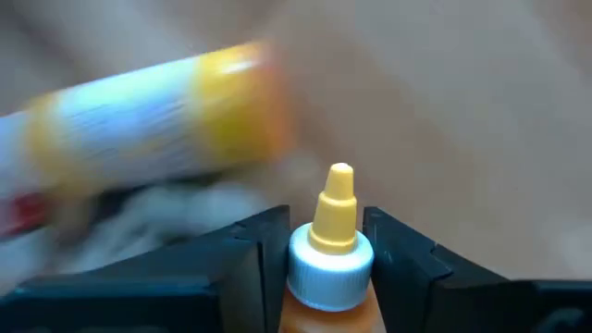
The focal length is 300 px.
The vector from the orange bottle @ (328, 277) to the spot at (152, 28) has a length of 10.9cm.
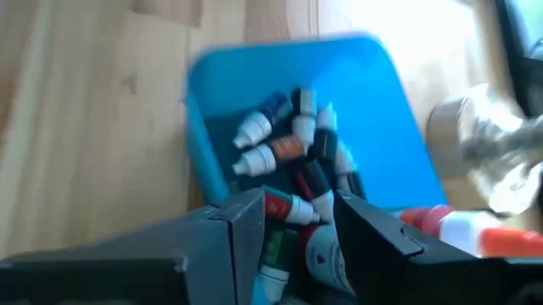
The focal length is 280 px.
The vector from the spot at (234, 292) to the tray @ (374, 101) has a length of 15.7cm.
